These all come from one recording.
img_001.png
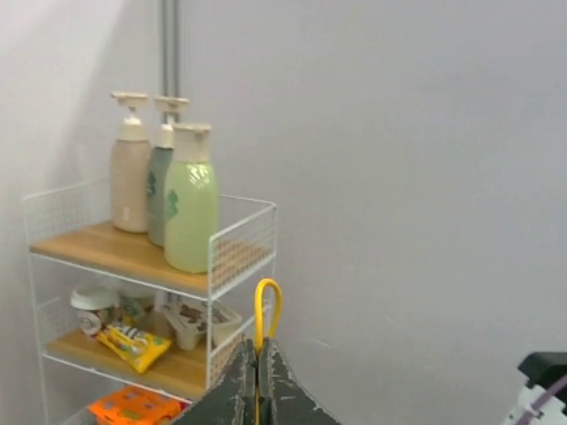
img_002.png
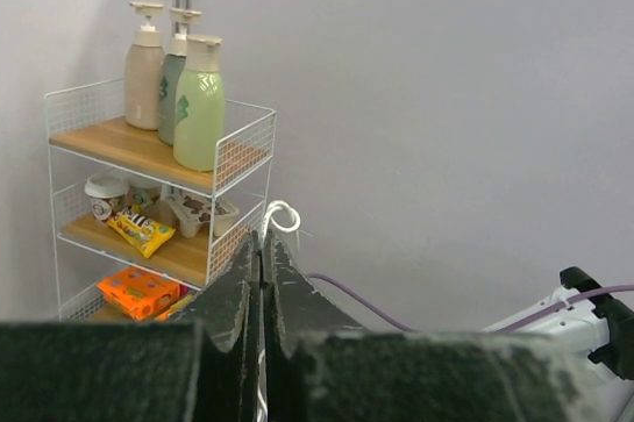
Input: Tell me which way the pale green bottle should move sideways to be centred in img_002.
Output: right
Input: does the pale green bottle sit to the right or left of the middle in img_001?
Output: left
